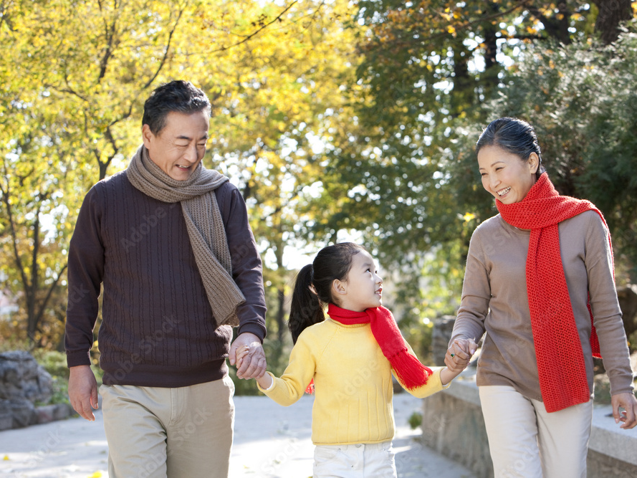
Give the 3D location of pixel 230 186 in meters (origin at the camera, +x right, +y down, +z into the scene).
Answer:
(-0.38, -0.23, 3.15)

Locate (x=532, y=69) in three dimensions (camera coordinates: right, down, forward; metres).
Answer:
(1.93, -1.53, 6.56)

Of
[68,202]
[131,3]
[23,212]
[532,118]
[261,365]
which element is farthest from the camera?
[23,212]

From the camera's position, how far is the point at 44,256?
14.7 m

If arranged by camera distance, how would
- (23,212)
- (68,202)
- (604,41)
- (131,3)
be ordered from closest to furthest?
(604,41) → (131,3) → (68,202) → (23,212)

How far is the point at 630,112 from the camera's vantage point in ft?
17.0

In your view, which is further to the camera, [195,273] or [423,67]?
[423,67]

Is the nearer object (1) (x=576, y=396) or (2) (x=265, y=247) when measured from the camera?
(1) (x=576, y=396)

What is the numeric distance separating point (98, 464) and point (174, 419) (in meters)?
4.20

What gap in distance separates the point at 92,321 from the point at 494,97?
587 centimetres

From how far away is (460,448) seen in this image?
661 cm

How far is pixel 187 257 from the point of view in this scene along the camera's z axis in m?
2.94

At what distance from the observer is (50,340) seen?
16.5m

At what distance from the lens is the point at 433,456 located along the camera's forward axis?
23.2 ft

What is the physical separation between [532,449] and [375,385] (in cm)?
67

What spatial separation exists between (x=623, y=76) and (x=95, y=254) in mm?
4421

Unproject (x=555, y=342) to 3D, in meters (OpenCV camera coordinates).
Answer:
(0.92, 0.40, 2.83)

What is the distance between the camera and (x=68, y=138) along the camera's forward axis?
9864 millimetres

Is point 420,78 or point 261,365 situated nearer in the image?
point 261,365

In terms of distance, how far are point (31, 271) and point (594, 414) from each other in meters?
12.4

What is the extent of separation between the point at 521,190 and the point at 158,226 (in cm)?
149

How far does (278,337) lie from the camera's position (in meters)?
19.4

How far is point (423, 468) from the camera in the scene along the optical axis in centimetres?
662
